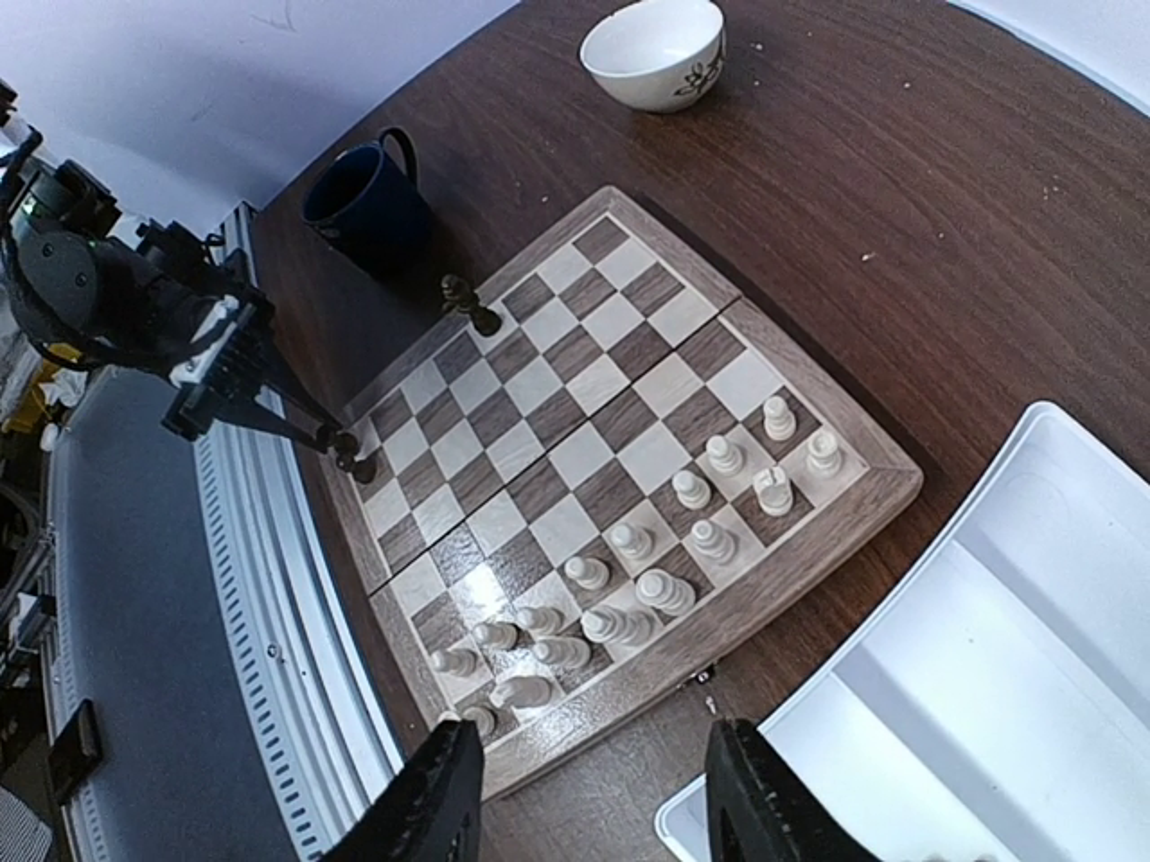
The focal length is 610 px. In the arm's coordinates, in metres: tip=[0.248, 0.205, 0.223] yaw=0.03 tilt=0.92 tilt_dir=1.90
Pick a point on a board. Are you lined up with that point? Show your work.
Board: pixel (536, 435)
Spot straight below the gripper: (749, 711)
Offset right in the picture ≈ -0.104 m
Offset up in the picture ≈ 0.158 m
Picture right, in the arm's axes = (cos(yaw), sin(yaw)) = (cos(0.03), sin(0.03)) = (1.000, 0.030)
Picture up, in the arm's axes = (-sin(yaw), cos(yaw)) = (-0.030, 1.000)
Move = offset right · picture right + offset up · picture up = -0.104 · (1.000, 0.030) + 0.158 · (-0.030, 1.000) = (-0.109, 0.155) m
Goal = tip + move = (0.248, 0.205) + (-0.109, 0.155) = (0.139, 0.360) m
Length of the move = √((-0.109)² + 0.155²) = 0.189 m
Lined up (within 0.02 m)? 0.189 ≥ 0.02, so no
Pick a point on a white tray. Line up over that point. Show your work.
White tray: pixel (973, 728)
Spot straight below the gripper: (749, 711)
Offset right in the picture ≈ 0.109 m
Offset up in the picture ≈ -0.023 m
Picture right, in the arm's axes = (cos(yaw), sin(yaw)) = (cos(0.03), sin(0.03)) = (1.000, 0.030)
Picture up, in the arm's axes = (-sin(yaw), cos(yaw)) = (-0.030, 1.000)
Move = offset right · picture right + offset up · picture up = 0.109 · (1.000, 0.030) + (-0.023) · (-0.030, 1.000) = (0.110, -0.020) m
Goal = tip + move = (0.248, 0.205) + (0.110, -0.020) = (0.358, 0.185) m
Length of the move = √(0.110² + (-0.020)²) = 0.112 m
Already lined up (within 0.02 m)? 0.112 ≥ 0.02, so no
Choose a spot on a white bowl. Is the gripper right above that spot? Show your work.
White bowl: pixel (660, 79)
Spot straight below the gripper: (749, 711)
Offset right in the picture ≈ 0.003 m
Offset up in the picture ≈ 0.406 m
Picture right, in the arm's axes = (cos(yaw), sin(yaw)) = (cos(0.03), sin(0.03)) = (1.000, 0.030)
Picture up, in the arm's axes = (-sin(yaw), cos(yaw)) = (-0.030, 1.000)
Move = offset right · picture right + offset up · picture up = 0.003 · (1.000, 0.030) + 0.406 · (-0.030, 1.000) = (-0.009, 0.406) m
Goal = tip + move = (0.248, 0.205) + (-0.009, 0.406) = (0.239, 0.611) m
Length of the move = √((-0.009)² + 0.406²) = 0.406 m
Lined up (within 0.02 m)? 0.406 ≥ 0.02, so no
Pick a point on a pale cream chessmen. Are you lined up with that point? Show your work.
Pale cream chessmen: pixel (660, 591)
Spot straight below the gripper: (749, 711)
Offset right in the picture ≈ -0.032 m
Offset up in the picture ≈ 0.060 m
Picture right, in the arm's axes = (cos(yaw), sin(yaw)) = (cos(0.03), sin(0.03)) = (1.000, 0.030)
Picture up, in the arm's axes = (-sin(yaw), cos(yaw)) = (-0.030, 1.000)
Move = offset right · picture right + offset up · picture up = -0.032 · (1.000, 0.030) + 0.060 · (-0.030, 1.000) = (-0.034, 0.059) m
Goal = tip + move = (0.248, 0.205) + (-0.034, 0.059) = (0.214, 0.264) m
Length of the move = √((-0.034)² + 0.059²) = 0.068 m
Lined up (within 0.02 m)? 0.068 ≥ 0.02, so no
